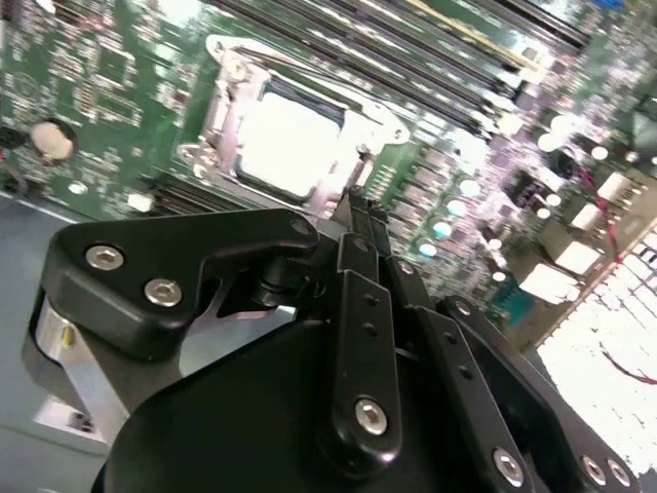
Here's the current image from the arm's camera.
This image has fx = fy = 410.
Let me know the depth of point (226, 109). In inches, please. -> about 8 in
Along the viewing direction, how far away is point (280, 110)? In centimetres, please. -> about 19 cm
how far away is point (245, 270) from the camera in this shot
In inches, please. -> about 4 in
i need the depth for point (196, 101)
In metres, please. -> about 0.20 m
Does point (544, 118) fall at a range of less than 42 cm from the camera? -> yes
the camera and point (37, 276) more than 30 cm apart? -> no
